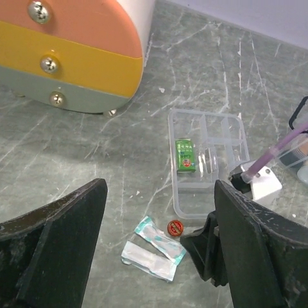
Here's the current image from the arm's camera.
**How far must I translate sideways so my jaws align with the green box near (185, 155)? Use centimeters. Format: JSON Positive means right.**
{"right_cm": 2.4}

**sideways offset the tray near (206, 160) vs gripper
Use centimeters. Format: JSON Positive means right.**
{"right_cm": 6.6}

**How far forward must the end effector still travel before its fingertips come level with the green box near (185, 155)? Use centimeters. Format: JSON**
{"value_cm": 20.8}

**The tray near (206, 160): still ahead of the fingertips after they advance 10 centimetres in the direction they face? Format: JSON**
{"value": true}

